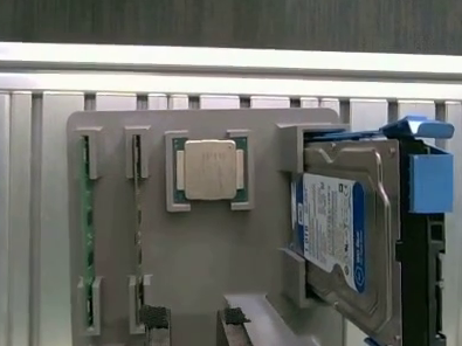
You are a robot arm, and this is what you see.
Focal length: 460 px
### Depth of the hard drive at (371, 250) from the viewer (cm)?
Close to 23 cm.

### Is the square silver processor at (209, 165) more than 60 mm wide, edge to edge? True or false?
false

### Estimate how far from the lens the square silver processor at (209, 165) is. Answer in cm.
Somewhere near 34 cm.

